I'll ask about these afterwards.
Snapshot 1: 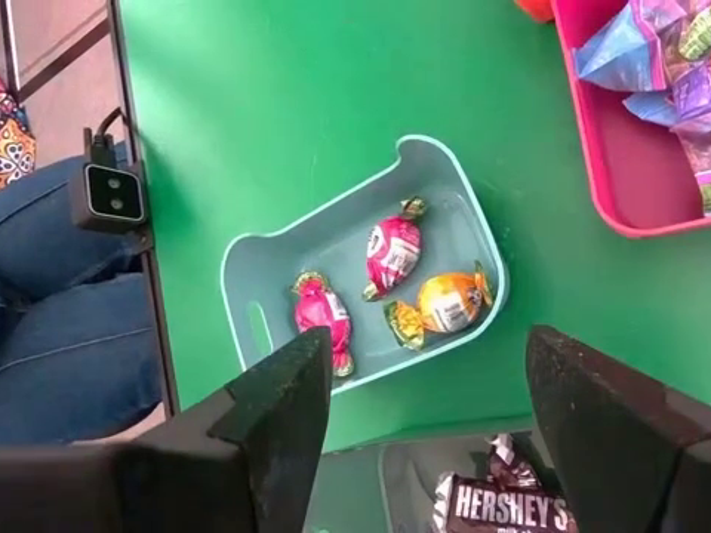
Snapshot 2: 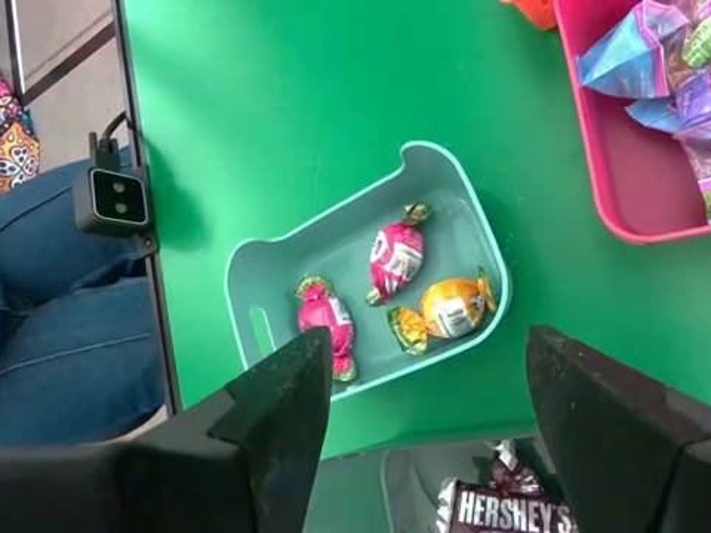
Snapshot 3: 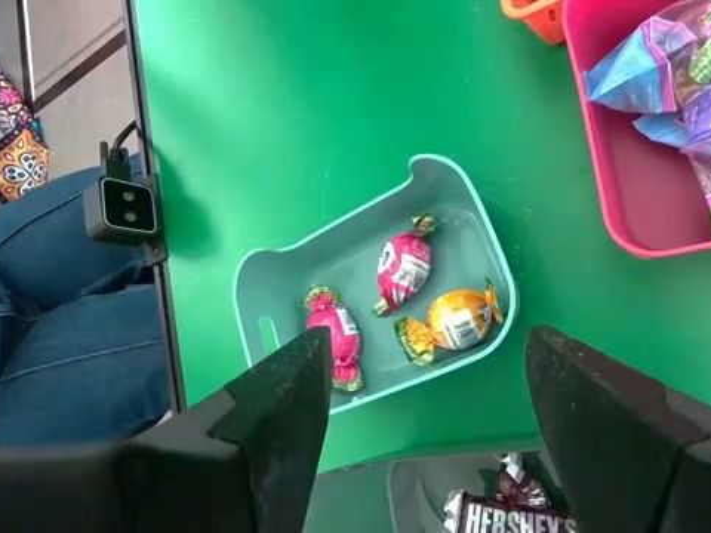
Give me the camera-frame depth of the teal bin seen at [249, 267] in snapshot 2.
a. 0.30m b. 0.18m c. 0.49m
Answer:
a
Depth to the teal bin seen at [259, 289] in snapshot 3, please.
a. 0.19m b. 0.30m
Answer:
b
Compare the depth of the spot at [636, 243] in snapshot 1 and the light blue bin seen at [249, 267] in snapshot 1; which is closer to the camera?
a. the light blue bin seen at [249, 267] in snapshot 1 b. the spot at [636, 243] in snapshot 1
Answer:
b
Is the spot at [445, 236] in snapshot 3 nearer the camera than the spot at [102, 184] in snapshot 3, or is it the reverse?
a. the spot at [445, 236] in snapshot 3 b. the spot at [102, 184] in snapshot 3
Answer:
a
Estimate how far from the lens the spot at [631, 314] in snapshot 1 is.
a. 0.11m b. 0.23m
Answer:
b
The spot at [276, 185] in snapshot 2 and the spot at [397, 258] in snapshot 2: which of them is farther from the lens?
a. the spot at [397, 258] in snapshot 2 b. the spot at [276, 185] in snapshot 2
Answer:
b
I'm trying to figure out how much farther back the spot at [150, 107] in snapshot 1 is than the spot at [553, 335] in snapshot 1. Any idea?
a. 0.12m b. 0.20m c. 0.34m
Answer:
c
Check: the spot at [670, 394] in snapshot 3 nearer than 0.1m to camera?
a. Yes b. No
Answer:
a
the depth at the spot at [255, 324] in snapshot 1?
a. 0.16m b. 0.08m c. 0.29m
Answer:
c
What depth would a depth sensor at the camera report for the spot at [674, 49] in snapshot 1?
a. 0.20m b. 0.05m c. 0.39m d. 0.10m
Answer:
a
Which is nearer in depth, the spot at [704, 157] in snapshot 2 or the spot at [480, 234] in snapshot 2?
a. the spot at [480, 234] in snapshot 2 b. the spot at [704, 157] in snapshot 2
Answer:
b
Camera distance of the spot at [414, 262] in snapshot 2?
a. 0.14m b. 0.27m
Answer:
b
